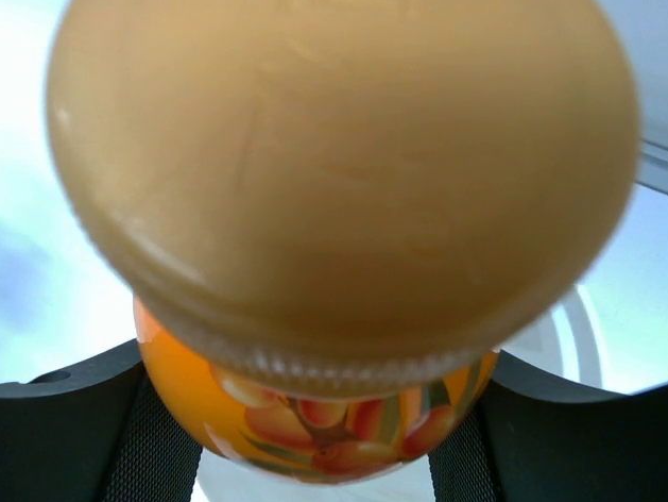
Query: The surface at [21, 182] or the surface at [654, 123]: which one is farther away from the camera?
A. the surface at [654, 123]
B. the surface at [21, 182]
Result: B
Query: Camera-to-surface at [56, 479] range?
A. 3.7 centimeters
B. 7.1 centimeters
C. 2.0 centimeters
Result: A
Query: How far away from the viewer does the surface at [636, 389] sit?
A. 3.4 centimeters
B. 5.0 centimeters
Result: A
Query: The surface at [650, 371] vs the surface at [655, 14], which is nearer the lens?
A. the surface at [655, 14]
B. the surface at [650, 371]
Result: A
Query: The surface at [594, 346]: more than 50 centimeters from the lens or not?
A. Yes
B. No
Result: B
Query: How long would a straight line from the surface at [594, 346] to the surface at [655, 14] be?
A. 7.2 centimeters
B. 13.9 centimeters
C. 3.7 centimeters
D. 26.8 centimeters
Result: D
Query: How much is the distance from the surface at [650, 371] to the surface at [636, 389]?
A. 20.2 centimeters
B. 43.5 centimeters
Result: B
